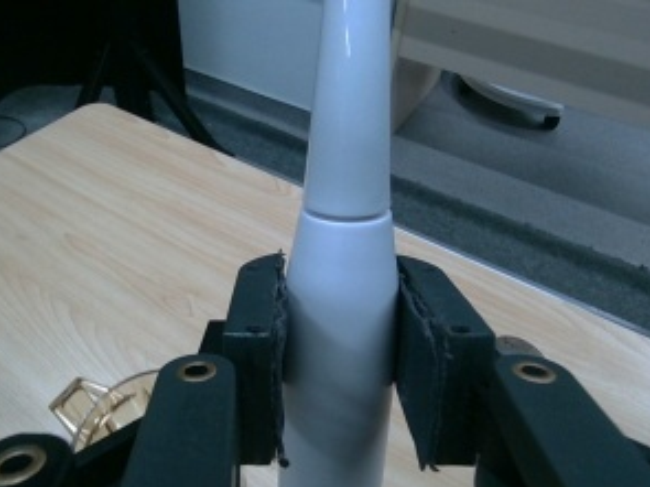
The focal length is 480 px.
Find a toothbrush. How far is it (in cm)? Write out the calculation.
Position in the image: (340, 298)
Opposite edges: (287, 262), (395, 266)
Size in pixels = √((395 - 287)² + (266 - 262)²) = 108 px
Actual size ≈ 2.0 cm
Distance from the camera = focal length × actual size / size in pixels = 480 × 2.0 / 108 = 8.9 cm
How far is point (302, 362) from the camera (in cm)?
9.3
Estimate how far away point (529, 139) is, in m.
1.623
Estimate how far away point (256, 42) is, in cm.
152.1
